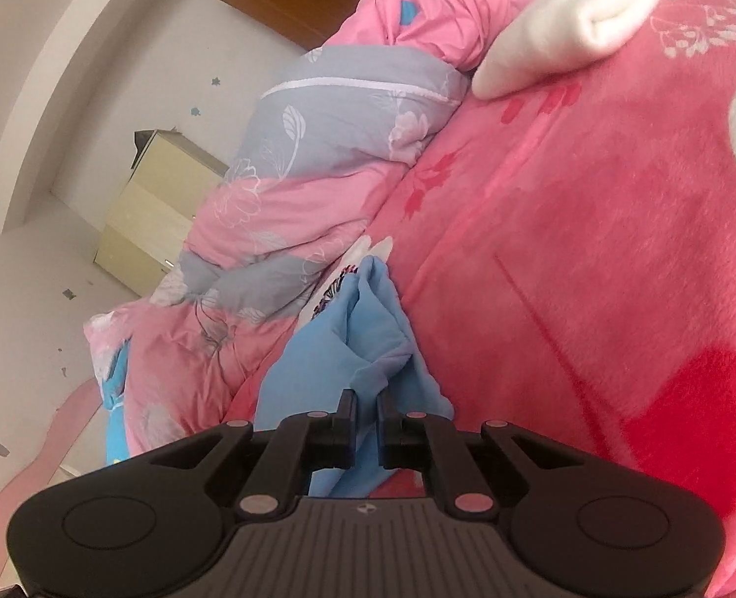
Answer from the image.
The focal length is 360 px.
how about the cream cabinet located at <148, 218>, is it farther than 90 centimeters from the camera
Yes
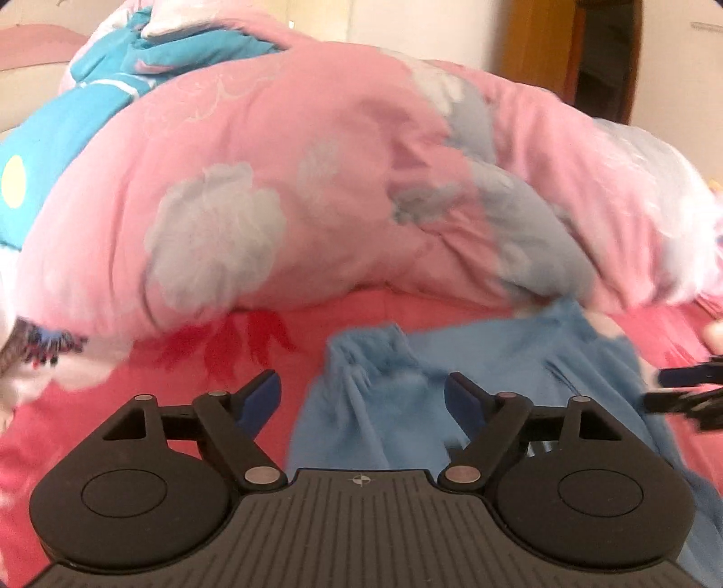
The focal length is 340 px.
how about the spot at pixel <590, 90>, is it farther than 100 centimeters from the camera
Yes
